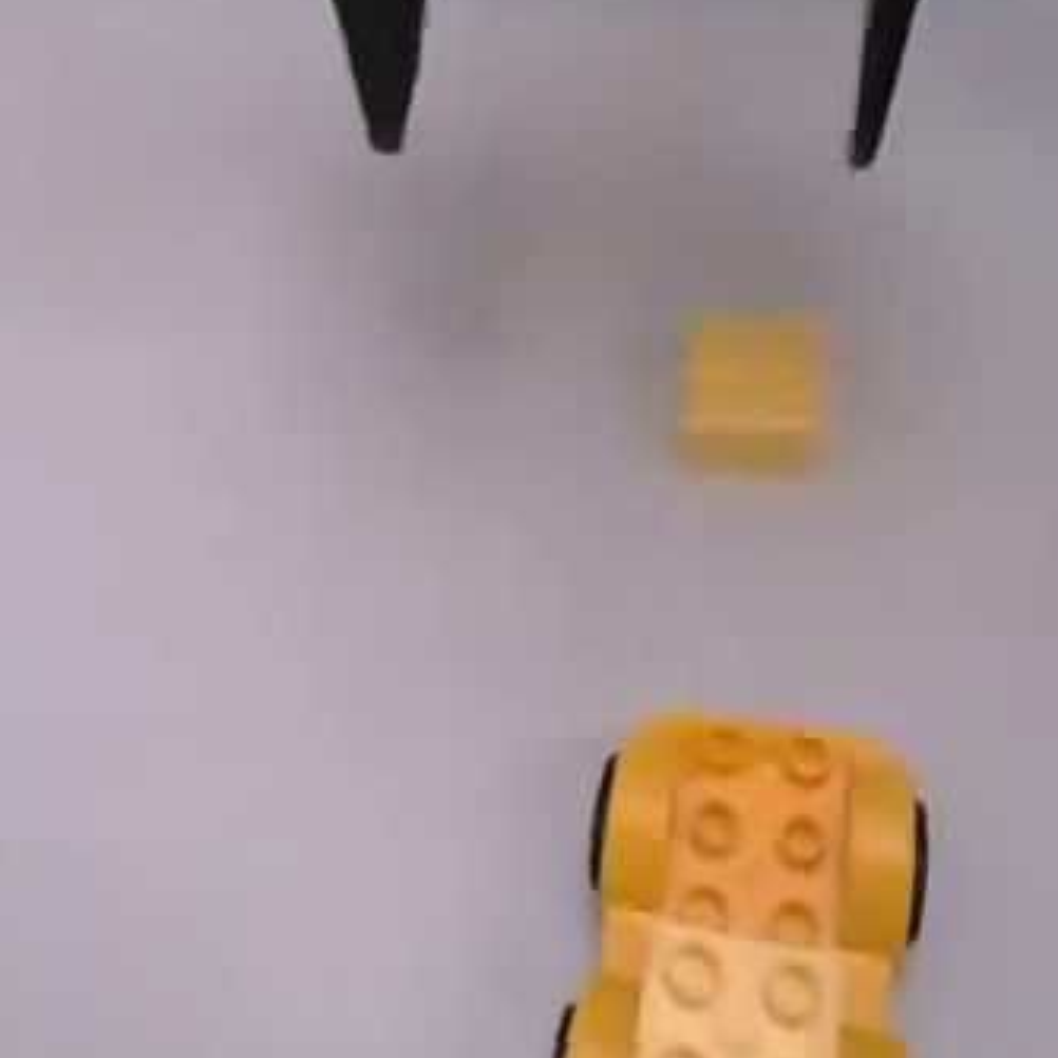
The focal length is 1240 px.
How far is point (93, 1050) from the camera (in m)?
0.238
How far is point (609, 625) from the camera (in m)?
0.288
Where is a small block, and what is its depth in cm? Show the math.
Pixel: (752, 394)
Edges: (753, 318), (753, 473)
Apparent span = 473 - 318 = 155 px
Real span ≈ 4.0 cm
Depth = focal length * real span / apparent span = 1240 * 4.0 / 155 = 32.0 cm
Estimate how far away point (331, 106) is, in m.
0.429
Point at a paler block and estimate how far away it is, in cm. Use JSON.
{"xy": [733, 1027], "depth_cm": 19.5}
